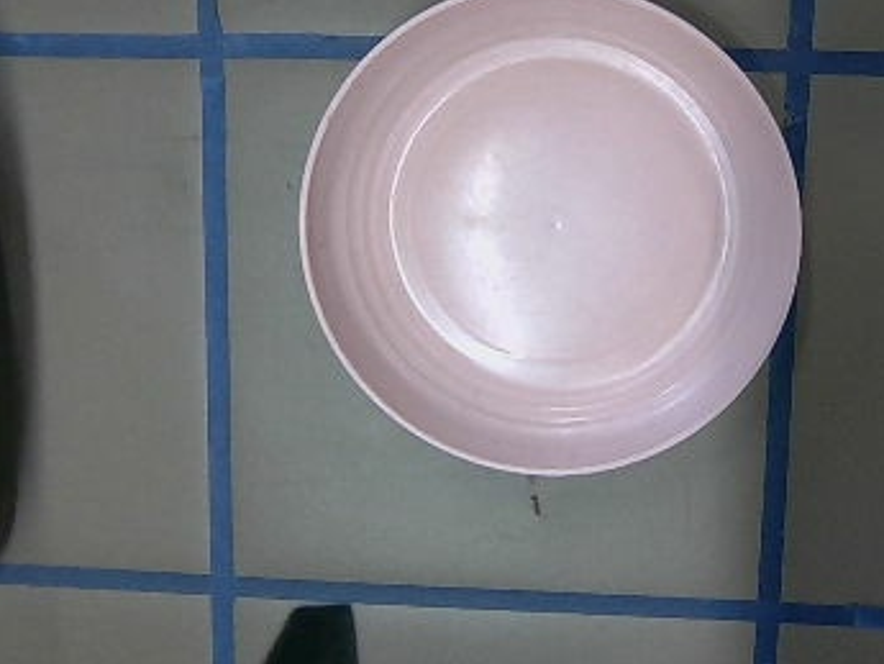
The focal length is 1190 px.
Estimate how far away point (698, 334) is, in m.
0.50
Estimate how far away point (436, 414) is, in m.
0.51
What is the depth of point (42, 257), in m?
0.51
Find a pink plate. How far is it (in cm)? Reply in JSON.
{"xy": [547, 224], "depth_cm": 49.8}
